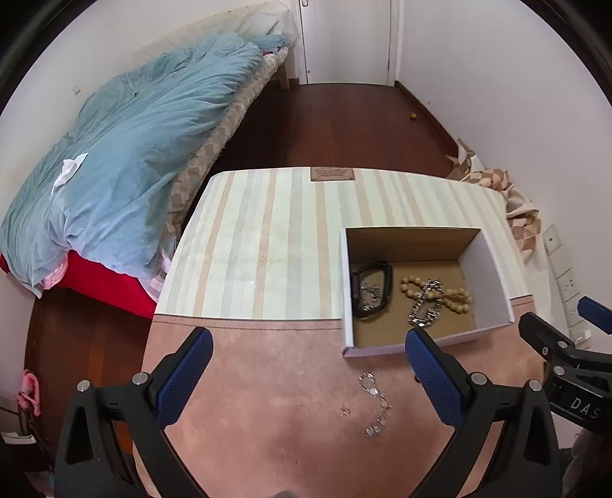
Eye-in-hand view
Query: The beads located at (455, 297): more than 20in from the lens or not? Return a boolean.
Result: false
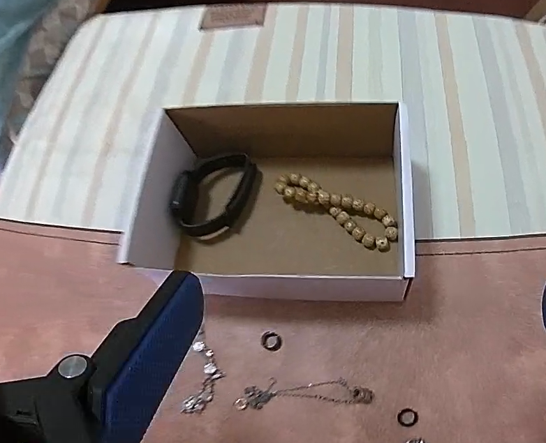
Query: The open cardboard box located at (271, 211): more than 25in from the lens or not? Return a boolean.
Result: false
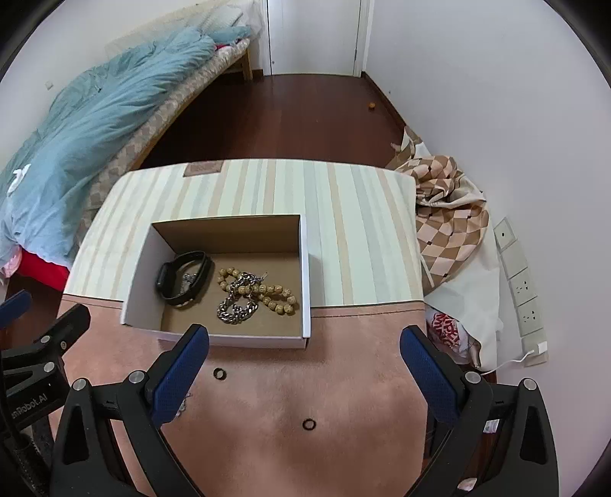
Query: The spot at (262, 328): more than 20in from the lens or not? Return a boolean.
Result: false
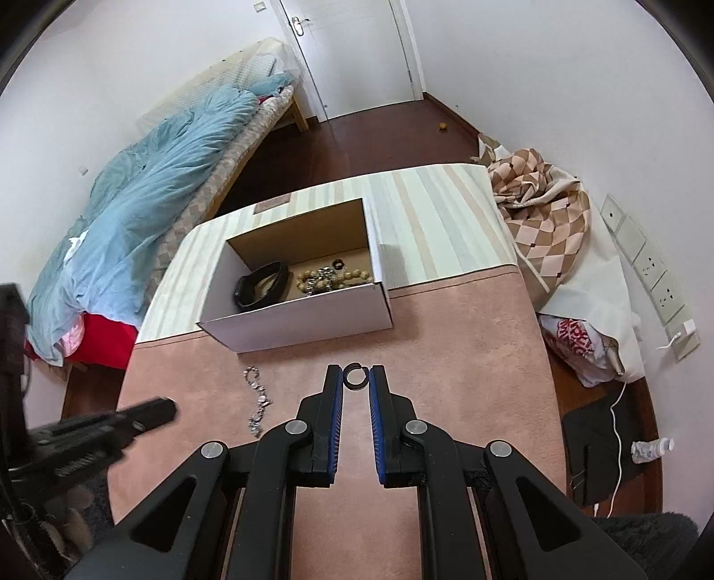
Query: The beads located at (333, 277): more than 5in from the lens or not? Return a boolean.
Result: true
